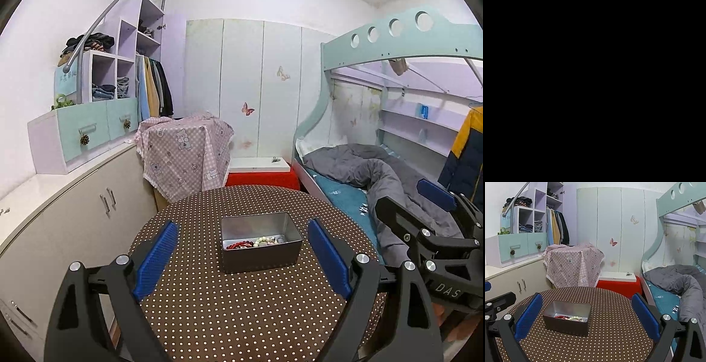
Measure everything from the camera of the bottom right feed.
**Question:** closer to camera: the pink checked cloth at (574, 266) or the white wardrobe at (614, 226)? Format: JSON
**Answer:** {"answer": "pink checked cloth"}

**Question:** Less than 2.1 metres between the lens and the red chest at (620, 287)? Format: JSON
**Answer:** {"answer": true}

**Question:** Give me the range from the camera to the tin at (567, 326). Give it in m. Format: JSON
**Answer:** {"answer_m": 0.30}

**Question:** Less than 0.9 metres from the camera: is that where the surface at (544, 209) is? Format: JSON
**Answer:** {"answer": false}

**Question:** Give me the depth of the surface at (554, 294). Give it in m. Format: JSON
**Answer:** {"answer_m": 0.55}

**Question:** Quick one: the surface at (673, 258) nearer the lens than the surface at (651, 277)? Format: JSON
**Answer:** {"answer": false}

